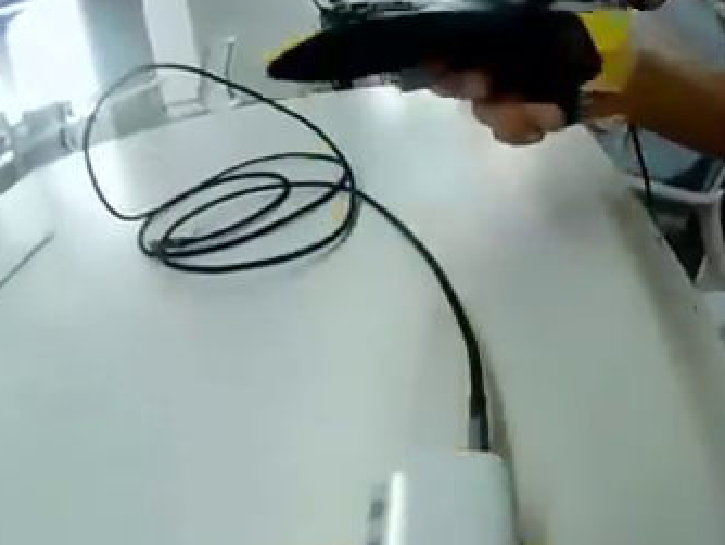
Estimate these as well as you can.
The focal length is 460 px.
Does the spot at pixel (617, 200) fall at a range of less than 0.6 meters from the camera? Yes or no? Yes.
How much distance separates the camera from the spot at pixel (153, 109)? Approximately 3463 millimeters.
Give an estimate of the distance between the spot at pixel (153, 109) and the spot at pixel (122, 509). Approximately 4029 millimeters.
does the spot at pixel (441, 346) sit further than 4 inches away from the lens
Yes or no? Yes.
